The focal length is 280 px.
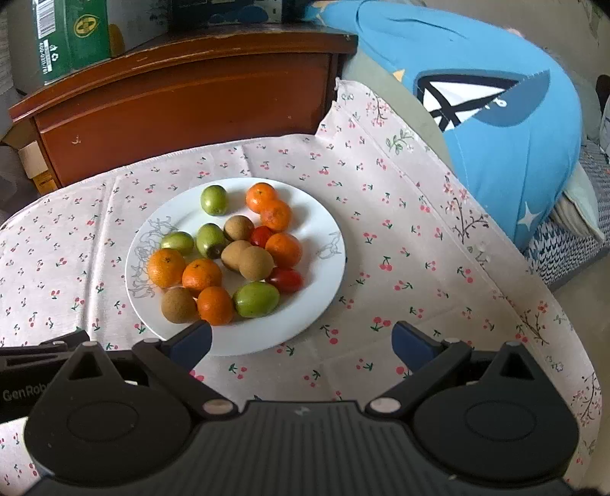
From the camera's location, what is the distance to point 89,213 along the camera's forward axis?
0.291m

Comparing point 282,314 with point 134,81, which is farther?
point 134,81

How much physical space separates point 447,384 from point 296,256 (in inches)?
7.07

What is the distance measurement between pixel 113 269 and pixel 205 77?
25.7 centimetres

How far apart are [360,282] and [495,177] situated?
0.150 meters

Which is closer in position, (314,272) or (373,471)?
(373,471)

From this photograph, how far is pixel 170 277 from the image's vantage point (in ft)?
0.718

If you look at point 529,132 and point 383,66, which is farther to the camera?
point 383,66

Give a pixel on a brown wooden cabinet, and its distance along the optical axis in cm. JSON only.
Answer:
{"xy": [183, 99], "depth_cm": 31.0}

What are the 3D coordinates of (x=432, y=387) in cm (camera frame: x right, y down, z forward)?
(3.4, 3.4, 6.2)

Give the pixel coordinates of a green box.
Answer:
(72,34)

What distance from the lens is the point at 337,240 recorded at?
10.41 inches

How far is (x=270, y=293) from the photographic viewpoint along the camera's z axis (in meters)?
0.211

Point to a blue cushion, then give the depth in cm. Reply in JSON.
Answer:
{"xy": [507, 126], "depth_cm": 15.1}

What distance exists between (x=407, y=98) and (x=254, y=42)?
192 millimetres

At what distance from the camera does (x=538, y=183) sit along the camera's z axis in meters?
0.151

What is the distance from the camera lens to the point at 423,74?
0.212 m

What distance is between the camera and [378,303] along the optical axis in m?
0.238

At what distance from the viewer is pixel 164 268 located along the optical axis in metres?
0.216

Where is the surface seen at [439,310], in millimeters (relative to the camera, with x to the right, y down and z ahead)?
(124, 48, 232)

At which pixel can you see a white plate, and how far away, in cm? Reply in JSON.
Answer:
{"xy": [323, 229], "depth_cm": 27.6}
